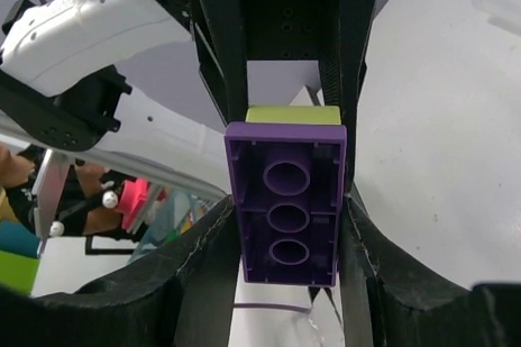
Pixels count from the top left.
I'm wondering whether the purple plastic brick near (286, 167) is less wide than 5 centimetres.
yes
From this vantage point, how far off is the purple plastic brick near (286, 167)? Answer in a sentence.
It's roughly 12.6 centimetres from the lens.
